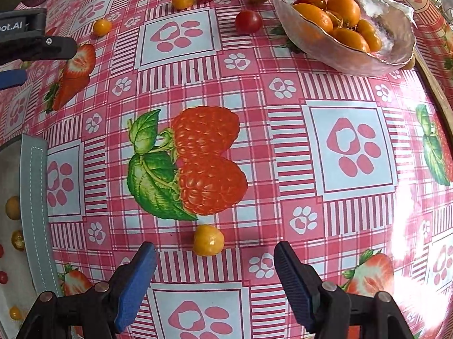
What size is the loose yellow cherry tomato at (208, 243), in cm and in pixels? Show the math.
Actual span ≈ 1.9 cm
Edges: (207, 256), (210, 225)
Span in the image = √((210 - 207)² + (256 - 225)²) = 31 px
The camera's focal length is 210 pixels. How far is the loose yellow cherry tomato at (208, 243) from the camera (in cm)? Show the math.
Distance from the camera = focal length · actual span / span in the image = 210 · 1.9 / 31 = 12.9 cm
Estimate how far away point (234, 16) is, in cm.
14.0
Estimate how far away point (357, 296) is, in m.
0.066
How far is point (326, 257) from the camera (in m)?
0.124
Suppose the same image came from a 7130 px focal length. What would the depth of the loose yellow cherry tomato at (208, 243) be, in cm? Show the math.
Distance from the camera = focal length · actual span / span in the image = 7130 · 1.9 / 31 = 437.0 cm
